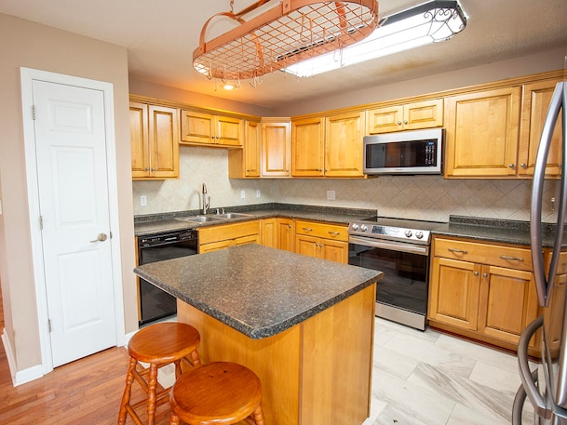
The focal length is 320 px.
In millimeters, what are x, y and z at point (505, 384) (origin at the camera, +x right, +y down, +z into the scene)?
(1542, 1199, 2214)

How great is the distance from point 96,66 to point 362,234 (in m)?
2.76

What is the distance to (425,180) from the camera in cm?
342

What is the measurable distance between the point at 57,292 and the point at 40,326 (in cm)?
25

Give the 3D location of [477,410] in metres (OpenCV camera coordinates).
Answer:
(1.19, 1.22, 1.96)

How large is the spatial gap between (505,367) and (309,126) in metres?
3.11

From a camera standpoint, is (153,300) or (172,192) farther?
(172,192)

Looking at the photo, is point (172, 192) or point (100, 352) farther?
point (172, 192)

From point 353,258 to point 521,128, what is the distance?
1863mm

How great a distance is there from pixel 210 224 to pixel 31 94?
1828 millimetres

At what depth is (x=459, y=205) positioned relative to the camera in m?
3.22

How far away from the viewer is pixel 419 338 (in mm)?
2849

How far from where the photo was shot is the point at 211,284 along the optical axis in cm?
146

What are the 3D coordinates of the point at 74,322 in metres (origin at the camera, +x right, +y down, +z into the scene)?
(-1.62, 0.85, 2.44)

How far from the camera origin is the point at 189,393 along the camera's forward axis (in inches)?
46.9

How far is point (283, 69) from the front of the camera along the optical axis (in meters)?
1.55

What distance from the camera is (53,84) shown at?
2231mm

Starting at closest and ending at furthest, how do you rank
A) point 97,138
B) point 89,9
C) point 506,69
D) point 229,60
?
point 229,60, point 89,9, point 97,138, point 506,69

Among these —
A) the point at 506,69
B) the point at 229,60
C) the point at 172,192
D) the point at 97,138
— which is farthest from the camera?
the point at 172,192

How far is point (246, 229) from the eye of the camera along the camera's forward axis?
12.6 feet

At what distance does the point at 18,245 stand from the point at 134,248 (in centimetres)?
80

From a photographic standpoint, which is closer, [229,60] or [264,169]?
[229,60]

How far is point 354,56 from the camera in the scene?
2.43 m
